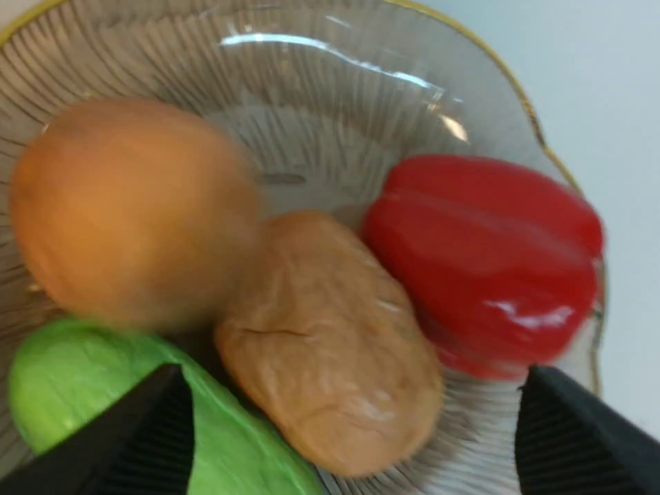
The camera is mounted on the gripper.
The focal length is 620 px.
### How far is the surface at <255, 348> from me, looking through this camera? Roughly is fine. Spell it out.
One hundred ninety millimetres

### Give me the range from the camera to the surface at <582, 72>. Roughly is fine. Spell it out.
Three hundred sixty millimetres

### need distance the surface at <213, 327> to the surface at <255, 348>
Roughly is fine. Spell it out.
Twenty millimetres

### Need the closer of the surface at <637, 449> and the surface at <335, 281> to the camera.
The surface at <637, 449>

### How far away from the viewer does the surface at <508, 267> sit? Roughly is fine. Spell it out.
Two hundred eleven millimetres

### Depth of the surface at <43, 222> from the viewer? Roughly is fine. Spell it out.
One hundred sixty-eight millimetres

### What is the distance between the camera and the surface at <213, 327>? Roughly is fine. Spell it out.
Two hundred two millimetres

